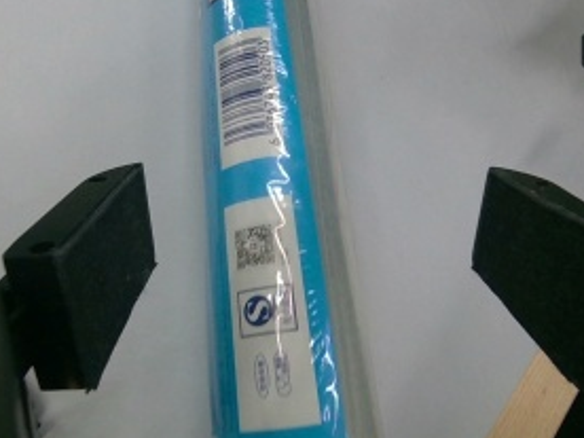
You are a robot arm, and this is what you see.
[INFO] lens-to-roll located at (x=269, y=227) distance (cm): 16.0
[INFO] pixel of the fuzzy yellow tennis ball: fuzzy yellow tennis ball not found
